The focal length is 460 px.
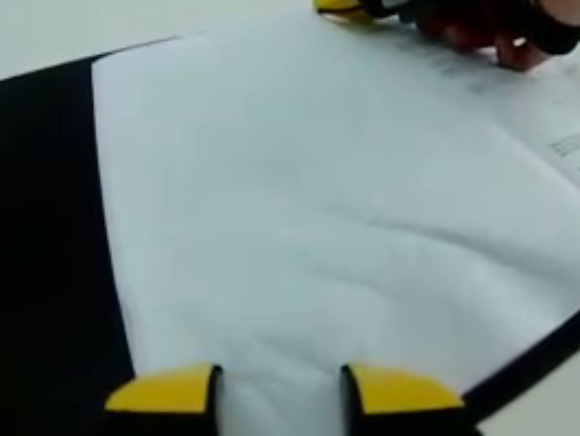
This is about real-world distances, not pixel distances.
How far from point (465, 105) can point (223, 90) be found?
0.446ft

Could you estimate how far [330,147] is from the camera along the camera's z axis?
20.6 centimetres

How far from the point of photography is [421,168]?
19.1cm

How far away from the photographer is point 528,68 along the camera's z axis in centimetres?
26.0

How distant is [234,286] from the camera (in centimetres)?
15.2

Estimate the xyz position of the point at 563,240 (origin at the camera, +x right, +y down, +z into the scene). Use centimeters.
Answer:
(10.5, 1.2, 15.5)

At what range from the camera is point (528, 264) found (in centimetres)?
14.9

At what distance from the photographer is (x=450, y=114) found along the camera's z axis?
222 mm

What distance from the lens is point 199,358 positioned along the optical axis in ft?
0.43

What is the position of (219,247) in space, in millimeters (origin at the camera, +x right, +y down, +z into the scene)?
(-26, 11, 165)

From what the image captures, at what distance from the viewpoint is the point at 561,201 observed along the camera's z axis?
0.17 metres

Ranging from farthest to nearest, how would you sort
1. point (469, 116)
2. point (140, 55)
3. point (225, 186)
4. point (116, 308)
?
1. point (140, 55)
2. point (469, 116)
3. point (225, 186)
4. point (116, 308)

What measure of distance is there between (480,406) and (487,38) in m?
0.24

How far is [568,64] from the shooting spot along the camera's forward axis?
276mm

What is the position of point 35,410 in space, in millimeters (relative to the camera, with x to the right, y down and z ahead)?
(-76, 62, 116)

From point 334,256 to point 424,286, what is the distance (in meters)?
0.03

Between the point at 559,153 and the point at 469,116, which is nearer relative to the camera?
the point at 559,153

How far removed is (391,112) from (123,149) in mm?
137

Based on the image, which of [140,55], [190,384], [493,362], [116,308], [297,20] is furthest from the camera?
[297,20]

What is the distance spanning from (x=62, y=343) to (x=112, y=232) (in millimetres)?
53

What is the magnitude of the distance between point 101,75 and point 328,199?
0.19 meters

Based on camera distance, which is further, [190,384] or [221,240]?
[221,240]

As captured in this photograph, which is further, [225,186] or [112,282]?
[225,186]
